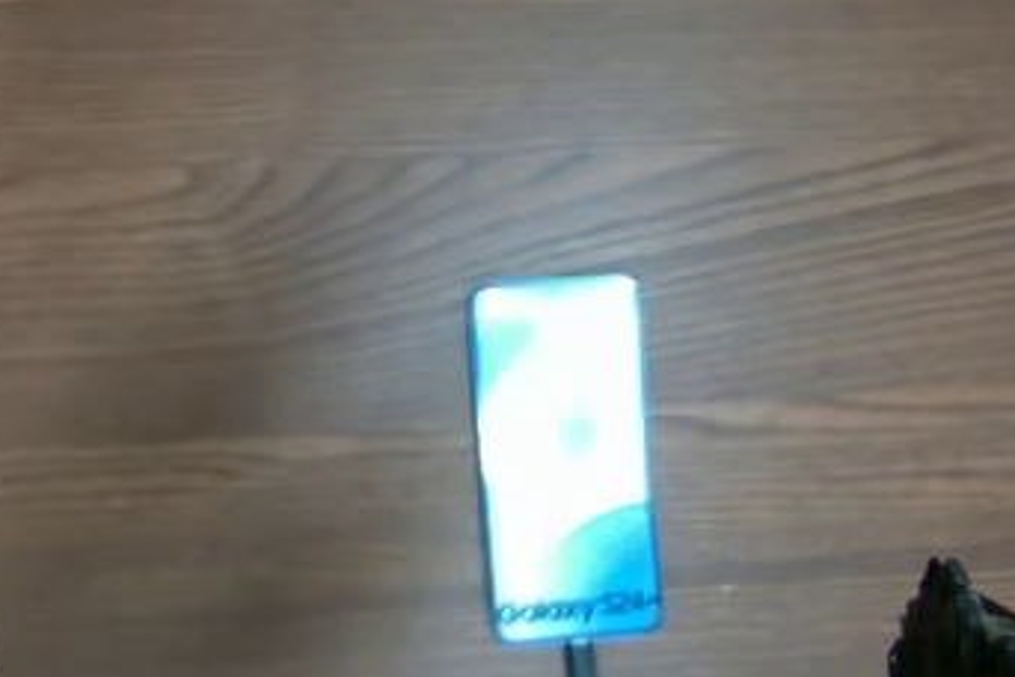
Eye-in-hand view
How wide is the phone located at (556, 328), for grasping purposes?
roughly 3.0 in
